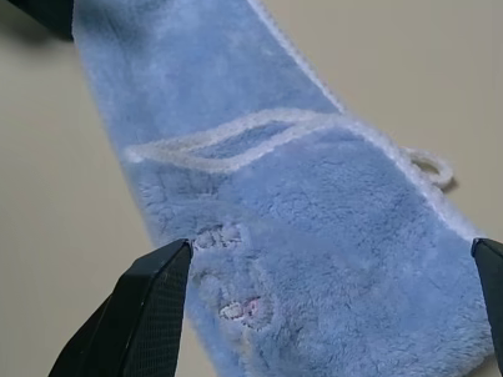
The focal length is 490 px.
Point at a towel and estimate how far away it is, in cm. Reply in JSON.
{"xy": [336, 306], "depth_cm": 22.5}
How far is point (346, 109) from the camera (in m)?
0.270
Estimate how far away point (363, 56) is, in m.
0.289
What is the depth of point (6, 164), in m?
0.280
